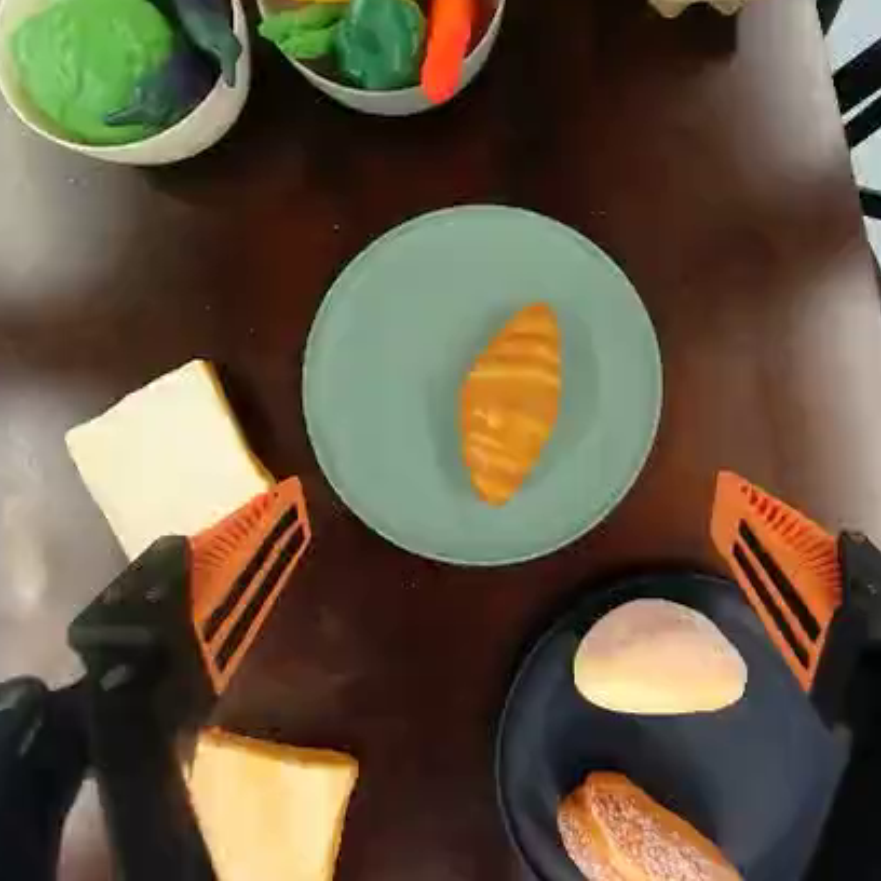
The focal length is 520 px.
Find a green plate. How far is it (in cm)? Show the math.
Location: (409, 314)
Edge pixels: (355, 512), (608, 259)
Apparent size = √((608 - 355)² + (512 - 259)²) = 358 px
Physical size ≈ 25.8 cm
Distance from the camera = focal length × physical size / apparent size = 520 × 25.8 / 358 = 37.5 cm
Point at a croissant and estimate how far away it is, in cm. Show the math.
Location: (510, 396)
Edge pixels: (510, 318), (510, 497)
Apparent size = 497 - 318 = 179 px
Physical size ≈ 12.4 cm
Distance from the camera = focal length × physical size / apparent size = 520 × 12.4 / 179 = 36.0 cm
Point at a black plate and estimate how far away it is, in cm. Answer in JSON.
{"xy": [750, 771], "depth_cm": 37.3}
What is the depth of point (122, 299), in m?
0.39
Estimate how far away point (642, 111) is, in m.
0.40
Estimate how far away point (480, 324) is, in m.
0.38
